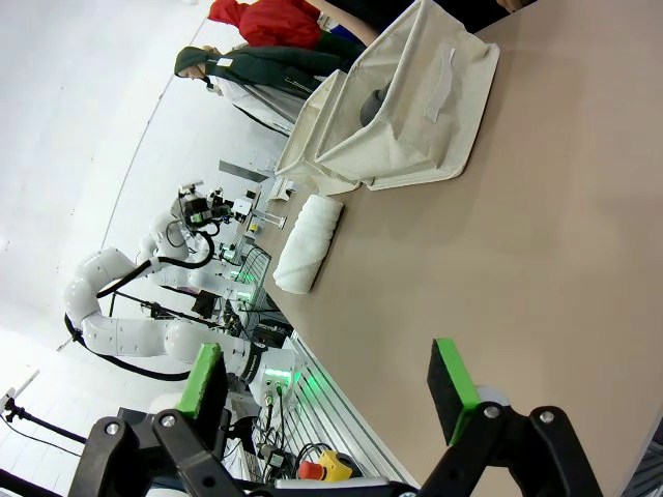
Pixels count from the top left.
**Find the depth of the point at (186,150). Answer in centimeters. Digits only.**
427.5

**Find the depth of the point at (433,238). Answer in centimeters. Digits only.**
44.9

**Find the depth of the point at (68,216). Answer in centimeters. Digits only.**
378.1

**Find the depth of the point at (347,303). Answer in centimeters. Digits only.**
60.1

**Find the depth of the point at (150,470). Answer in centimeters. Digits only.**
9.0

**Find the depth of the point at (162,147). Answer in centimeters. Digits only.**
416.2

